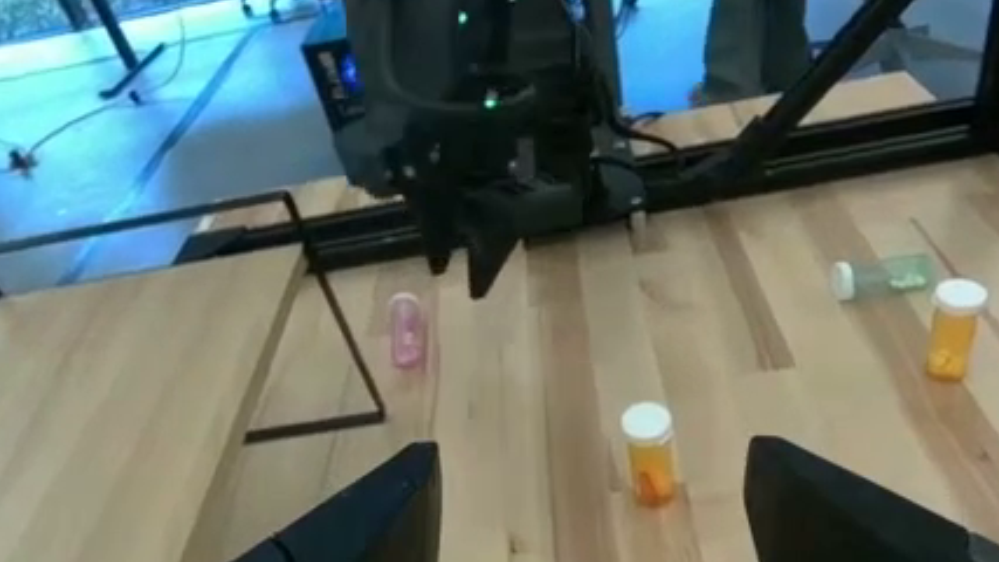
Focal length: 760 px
Q: Measure the gap from the fingertips to the upright orange bottle.
A: 30.4 cm
